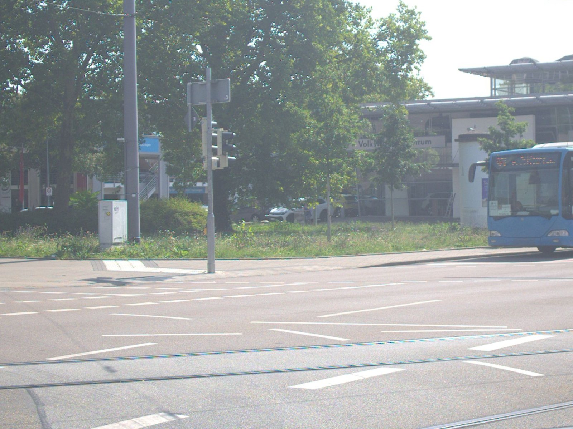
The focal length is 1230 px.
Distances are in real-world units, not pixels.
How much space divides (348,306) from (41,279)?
9.47 metres

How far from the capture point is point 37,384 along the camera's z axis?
10071 millimetres

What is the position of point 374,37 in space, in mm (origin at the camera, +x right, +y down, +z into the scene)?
(3730, -7474, 52044)

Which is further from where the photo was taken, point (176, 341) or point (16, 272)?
point (16, 272)

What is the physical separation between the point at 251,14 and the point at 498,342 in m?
37.8

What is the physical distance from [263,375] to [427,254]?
22.1m

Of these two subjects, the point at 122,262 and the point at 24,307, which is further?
the point at 122,262

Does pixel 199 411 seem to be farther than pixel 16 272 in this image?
No

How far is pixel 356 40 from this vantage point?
52311mm

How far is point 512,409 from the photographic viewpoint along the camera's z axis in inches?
342

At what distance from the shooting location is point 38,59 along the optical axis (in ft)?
161

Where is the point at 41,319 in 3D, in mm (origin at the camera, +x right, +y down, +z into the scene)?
(-3047, 1298, 15213)

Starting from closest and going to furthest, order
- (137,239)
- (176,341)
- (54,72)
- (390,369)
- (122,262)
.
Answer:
1. (390,369)
2. (176,341)
3. (122,262)
4. (137,239)
5. (54,72)

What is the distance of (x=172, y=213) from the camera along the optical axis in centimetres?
5729

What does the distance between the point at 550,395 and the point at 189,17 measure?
3476 cm

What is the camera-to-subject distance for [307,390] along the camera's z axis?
961 centimetres

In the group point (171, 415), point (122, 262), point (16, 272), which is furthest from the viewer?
point (122, 262)

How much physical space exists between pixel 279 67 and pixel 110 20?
7.29 metres

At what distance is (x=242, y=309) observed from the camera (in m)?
16.3

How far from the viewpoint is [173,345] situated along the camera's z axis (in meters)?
12.5

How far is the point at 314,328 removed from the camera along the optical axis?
14158mm

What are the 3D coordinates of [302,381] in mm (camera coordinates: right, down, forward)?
(134, 1358, 10042)

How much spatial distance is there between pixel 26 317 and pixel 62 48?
35.2 meters
